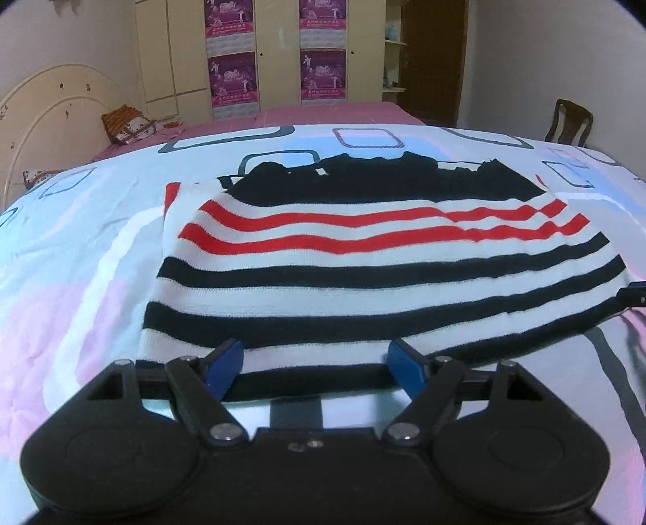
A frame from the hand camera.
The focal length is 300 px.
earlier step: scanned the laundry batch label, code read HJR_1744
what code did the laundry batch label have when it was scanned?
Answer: HJR_1744
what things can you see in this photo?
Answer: there's a striped knit garment, a patterned bed cover, a pink cover, small cushions, cupboards, a dark chair and a black gripper.
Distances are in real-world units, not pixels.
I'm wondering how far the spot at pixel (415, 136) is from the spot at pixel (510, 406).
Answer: 53.6 cm.
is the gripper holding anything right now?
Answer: no, its jaws are open and there's nothing gripped between them.
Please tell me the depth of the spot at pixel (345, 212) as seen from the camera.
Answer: 24.6 cm.
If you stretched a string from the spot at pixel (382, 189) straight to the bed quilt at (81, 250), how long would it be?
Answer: 32.5 cm.
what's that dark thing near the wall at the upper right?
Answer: a wooden chair
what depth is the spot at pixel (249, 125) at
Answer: 151.6 cm.
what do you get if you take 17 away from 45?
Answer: 45 minus 17 is 28.
